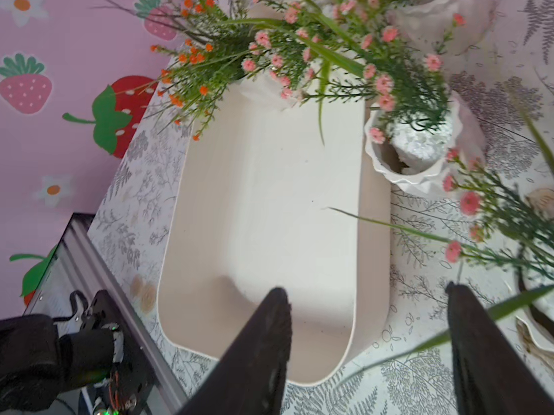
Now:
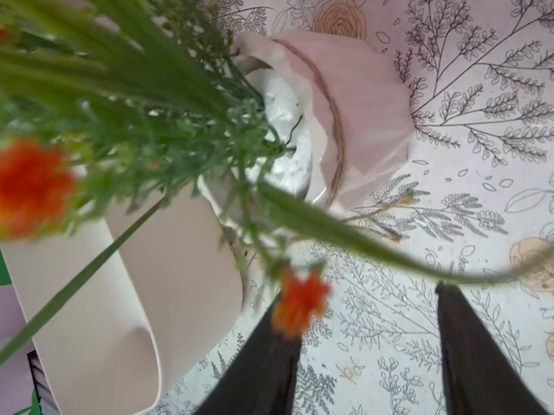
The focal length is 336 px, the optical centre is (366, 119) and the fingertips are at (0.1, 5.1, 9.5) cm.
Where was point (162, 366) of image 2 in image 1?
[349, 353]
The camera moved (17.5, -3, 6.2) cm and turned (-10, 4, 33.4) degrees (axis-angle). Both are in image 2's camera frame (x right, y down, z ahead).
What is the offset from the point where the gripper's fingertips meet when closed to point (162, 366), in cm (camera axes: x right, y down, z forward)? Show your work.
In image 1: (349, 353)
Lens distortion: small
With the camera's turn undone = (349, 353) rotated by (10, -4, -33.4) degrees = (433, 257)
Shift in x = 433 - 162 = 271 px
Pixels from centre = 433 - 366 = 67 px
Depth = (focal length * move right - pixels from centre * move ahead) / shift = (336 * 17.5 - 67 * 6.2) / 271 = (5880 - 415.4) / 271 = 5464.6 / 271 = 20.2 cm
Right of the camera: about -12.3 cm
Down from the camera: about 14.0 cm
From the fingertips = (right, down, depth) - fingertips = (-12.3, 14.0, 20.2) - (0.1, 5.1, 9.5) = (-12.4, 8.9, 10.7) cm
Would closing now pinch that exact spot? no
